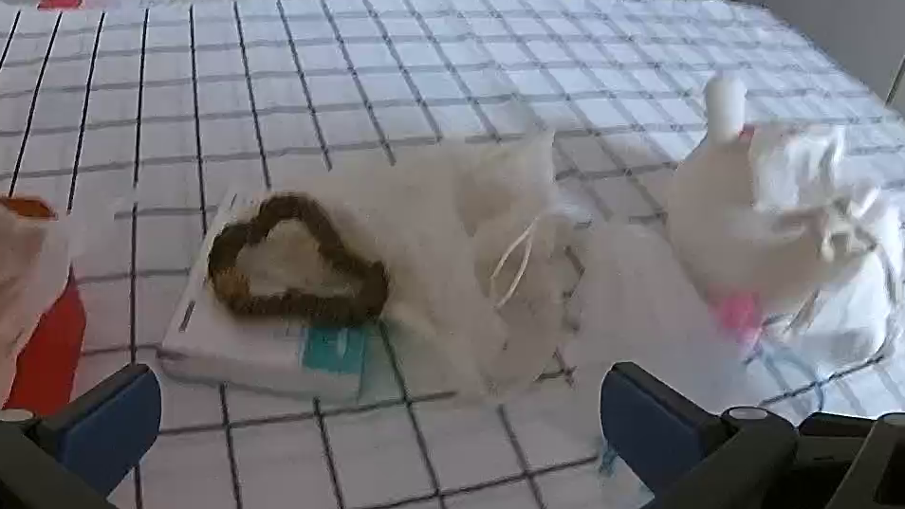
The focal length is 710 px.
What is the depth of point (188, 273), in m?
0.35
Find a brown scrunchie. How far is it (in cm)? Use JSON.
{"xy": [354, 307], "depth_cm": 30.3}
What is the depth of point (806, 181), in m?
0.31
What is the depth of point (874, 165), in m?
0.51
